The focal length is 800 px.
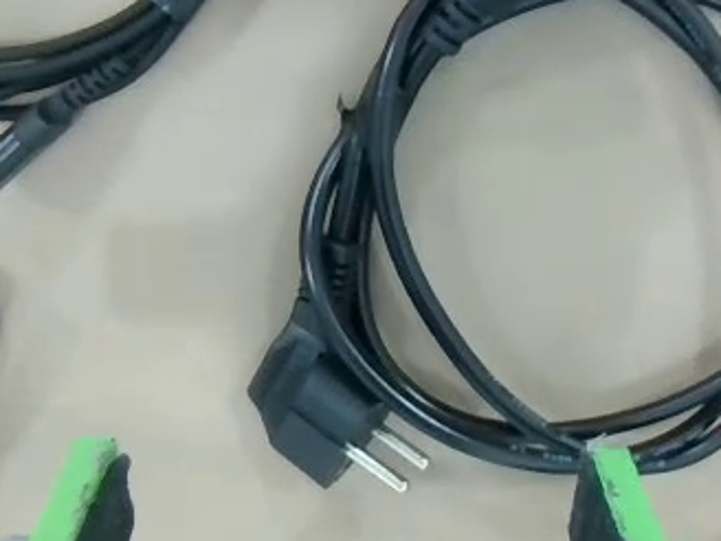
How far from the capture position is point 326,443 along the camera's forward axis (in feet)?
0.683

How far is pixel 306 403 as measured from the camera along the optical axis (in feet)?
0.689

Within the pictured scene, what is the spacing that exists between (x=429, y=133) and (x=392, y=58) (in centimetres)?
2.9

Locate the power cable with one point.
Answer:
[352,210]

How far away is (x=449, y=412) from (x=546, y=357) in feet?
0.111

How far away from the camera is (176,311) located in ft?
0.774

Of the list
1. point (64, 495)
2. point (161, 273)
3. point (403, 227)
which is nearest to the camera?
point (64, 495)

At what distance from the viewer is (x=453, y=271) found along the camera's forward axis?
0.758 ft

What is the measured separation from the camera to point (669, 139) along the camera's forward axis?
21.9 cm

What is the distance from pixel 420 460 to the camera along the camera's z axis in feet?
0.732

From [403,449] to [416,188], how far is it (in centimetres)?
7.4

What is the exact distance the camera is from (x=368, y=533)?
25.5cm

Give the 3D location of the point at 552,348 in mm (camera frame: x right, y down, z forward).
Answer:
(58, 24, 237)

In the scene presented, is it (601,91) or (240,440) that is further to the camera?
(240,440)

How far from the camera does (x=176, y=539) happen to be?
0.844ft

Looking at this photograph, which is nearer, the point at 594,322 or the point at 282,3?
the point at 282,3

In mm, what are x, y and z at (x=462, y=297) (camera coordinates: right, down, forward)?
(30, 8, 233)

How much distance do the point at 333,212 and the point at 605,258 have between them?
82 mm
